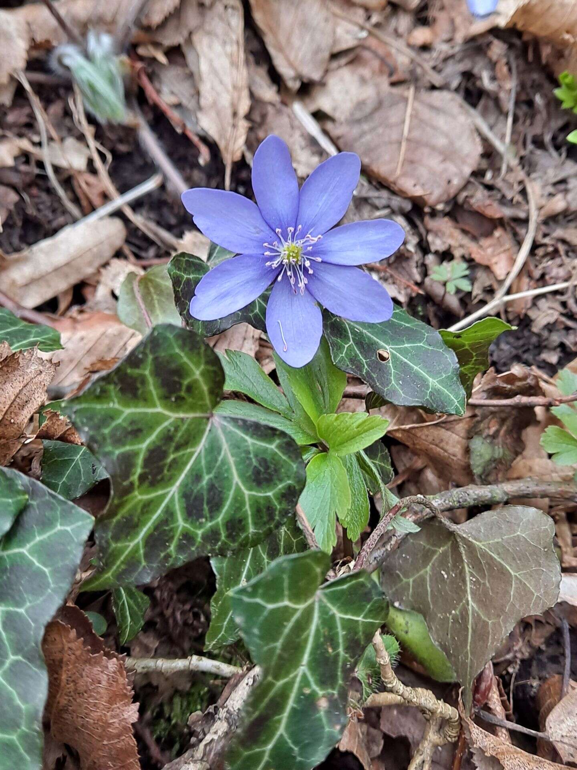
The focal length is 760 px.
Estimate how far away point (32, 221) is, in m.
0.152
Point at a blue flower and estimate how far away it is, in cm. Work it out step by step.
Location: (293, 251)
Opposite edges: (194, 189), (385, 320)
Apparent size = √((385 - 194)² + (320 - 189)²) = 232 px
Real size ≈ 3.1 cm
Distance from the camera = focal length × real size / apparent size = 760 × 3.1 / 232 = 10.2 cm
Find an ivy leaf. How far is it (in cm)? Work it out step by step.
Location: (178, 463)
Opposite edges: (148, 333), (204, 553)
Apparent size = √((204 - 148)² + (553 - 333)²) = 227 px
Real size ≈ 2.6 cm
Distance from the camera = focal length × real size / apparent size = 760 × 2.6 / 227 = 8.7 cm
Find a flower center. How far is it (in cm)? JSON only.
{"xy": [292, 256], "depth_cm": 10.6}
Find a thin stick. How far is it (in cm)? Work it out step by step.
Location: (182, 666)
Opposite edges: (125, 663), (241, 669)
Apparent size = √((241 - 125)² + (669 - 663)²) = 116 px
Real size ≈ 1.6 cm
Distance from the camera = focal length × real size / apparent size = 760 × 1.6 / 116 = 10.5 cm
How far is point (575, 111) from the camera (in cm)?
15.4
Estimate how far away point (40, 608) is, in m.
0.084
